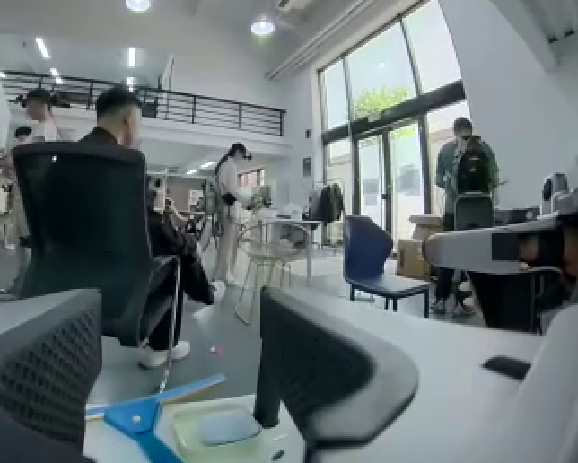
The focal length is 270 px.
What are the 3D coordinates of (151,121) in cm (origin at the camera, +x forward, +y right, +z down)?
(526.0, -301.7, -246.1)

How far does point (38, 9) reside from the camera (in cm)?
287.5

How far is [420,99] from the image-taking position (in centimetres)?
477.1

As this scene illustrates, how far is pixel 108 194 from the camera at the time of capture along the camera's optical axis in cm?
64.3

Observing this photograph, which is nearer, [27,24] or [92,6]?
[27,24]

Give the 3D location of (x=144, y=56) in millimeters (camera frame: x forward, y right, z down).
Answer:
(5266, -3442, -4424)

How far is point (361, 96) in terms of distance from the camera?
19.319 feet

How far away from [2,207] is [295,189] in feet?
20.22

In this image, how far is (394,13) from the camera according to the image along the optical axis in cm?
450.3

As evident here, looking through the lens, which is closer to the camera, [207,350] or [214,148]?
[207,350]

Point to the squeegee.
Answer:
[151,424]

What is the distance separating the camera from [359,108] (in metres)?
5.97

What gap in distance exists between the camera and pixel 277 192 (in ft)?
24.38

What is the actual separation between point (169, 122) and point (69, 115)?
7.683 ft

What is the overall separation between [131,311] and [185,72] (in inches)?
263.27

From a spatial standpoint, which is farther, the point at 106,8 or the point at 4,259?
the point at 106,8

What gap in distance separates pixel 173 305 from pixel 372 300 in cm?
227.1

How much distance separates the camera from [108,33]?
417.6 cm
